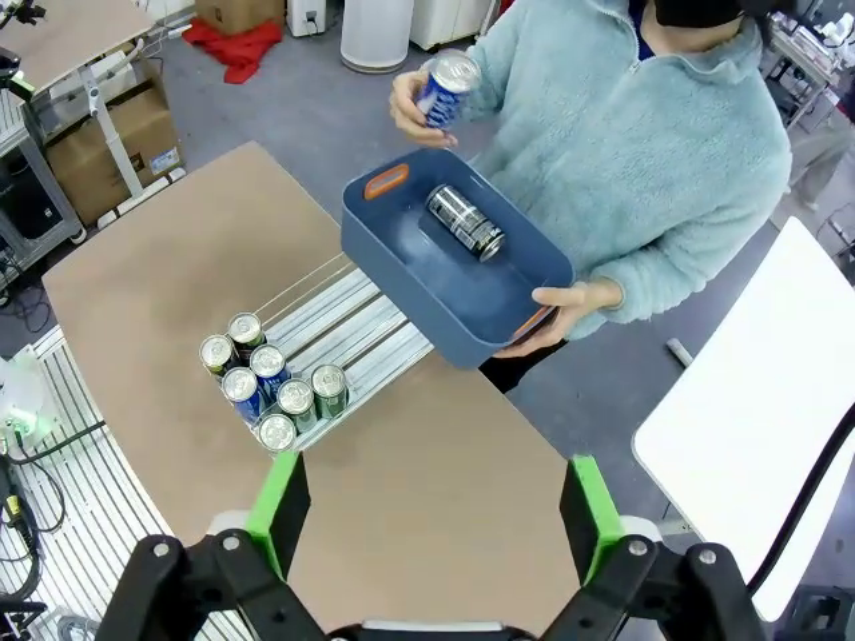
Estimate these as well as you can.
Q: From the blue can at (x=242, y=390) to the blue bin at (x=470, y=306): what is the 3D move in camera-relative left/right, up/down and forward/back? Measure in inches. No need to be exact. Use signs: + is left and down and forward.
A: [-13, -5, 2]
Q: right or left: where does the blue bin at (x=470, y=306) have to go to get to the green can at (x=327, y=377)?
A: left
Q: Can you tell me if the blue bin at (x=470, y=306) is right or left of the Pepsi can at (x=269, y=366) in this shot?
A: right
Q: Would the green can at (x=327, y=377) be narrow enough to fit between fingers spread 1 inch apart? Return a boolean.
A: False
